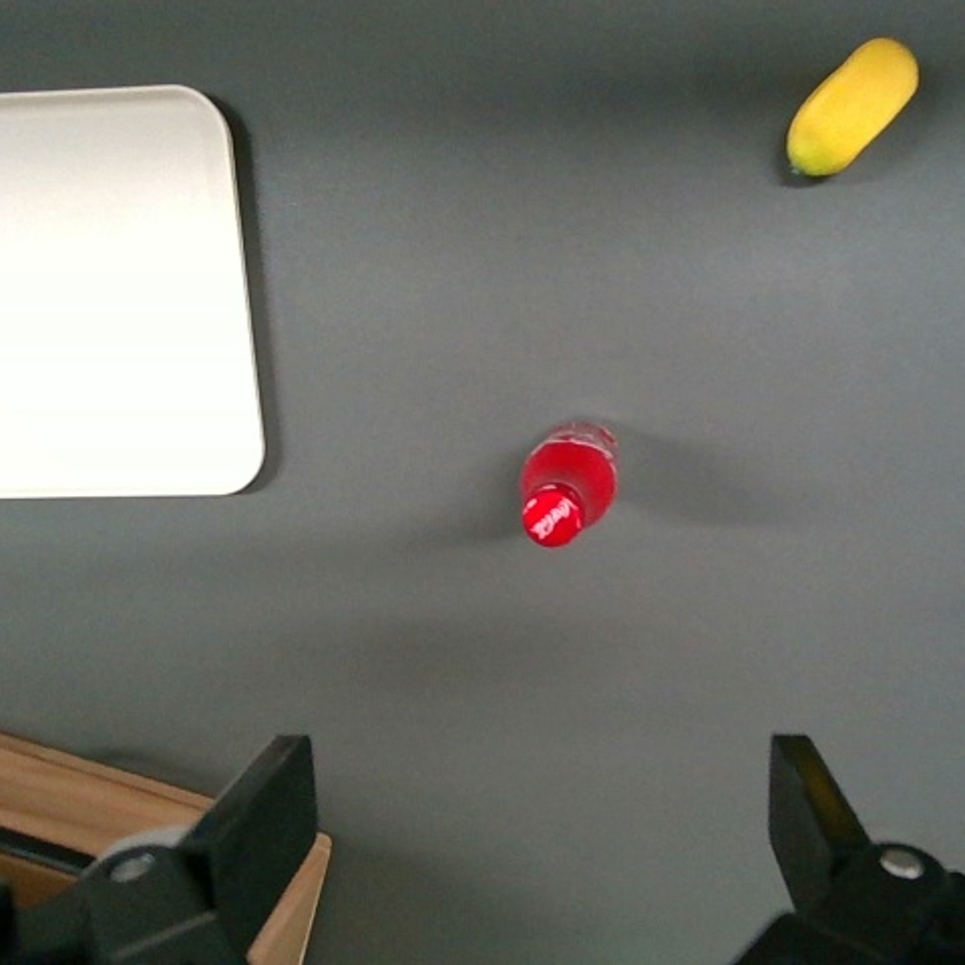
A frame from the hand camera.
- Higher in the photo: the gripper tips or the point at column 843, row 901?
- In the photo, the gripper tips appear higher than the point at column 843, row 901.
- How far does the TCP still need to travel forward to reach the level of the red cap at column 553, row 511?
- Still 0.198 meters.
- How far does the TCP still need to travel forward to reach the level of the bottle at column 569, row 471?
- Still 0.228 meters.
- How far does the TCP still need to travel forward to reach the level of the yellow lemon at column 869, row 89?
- Still 0.309 meters.
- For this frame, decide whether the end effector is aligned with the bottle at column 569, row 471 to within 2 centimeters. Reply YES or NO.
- NO.
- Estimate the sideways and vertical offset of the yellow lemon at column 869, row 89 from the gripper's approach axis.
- Move 0.169 meters to the right and 0.237 meters up.
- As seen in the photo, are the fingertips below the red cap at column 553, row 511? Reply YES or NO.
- YES.
